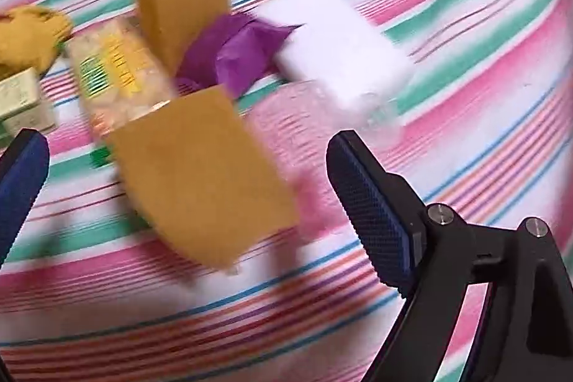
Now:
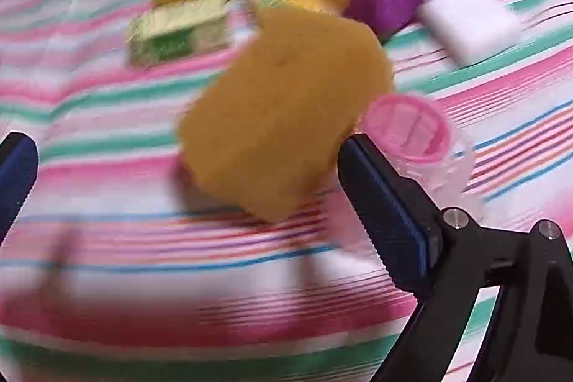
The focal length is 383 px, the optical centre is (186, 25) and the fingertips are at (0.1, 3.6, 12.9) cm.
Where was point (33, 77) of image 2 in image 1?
out of view
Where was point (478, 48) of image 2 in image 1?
[357, 103]
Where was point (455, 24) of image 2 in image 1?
[323, 74]
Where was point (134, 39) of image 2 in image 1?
out of view
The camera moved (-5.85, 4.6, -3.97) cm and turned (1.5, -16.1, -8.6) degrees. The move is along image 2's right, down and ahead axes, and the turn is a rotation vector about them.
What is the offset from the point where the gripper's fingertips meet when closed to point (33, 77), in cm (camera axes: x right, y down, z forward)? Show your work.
Same point in image 1: out of view, so can't triangulate
Depth ≈ 31.7 cm
Right of the camera ≈ -13.5 cm
Down from the camera ≈ 4.6 cm
Offset = (right, down, depth) - fingertips = (-13.5, 4.6, 31.7) - (0.1, 3.6, 12.9) = (-13.6, 1.0, 18.8) cm
Between the fingers? no
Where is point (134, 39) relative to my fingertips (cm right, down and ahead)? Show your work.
Same point in image 1: out of view, so can't triangulate
Depth ≈ 26.6 cm
Right of the camera = (x - centre x) · depth / focal length = (134 - 186) · 26.6 / 383 = -3.6 cm
Down from the camera = (y - centre y) · depth / focal length = (39 - 25) · 26.6 / 383 = 1.0 cm
Offset = (right, down, depth) - fingertips = (-3.6, 1.0, 26.6) - (0.1, 3.6, 12.9) = (-3.7, -2.6, 13.7) cm
Between the fingers? no
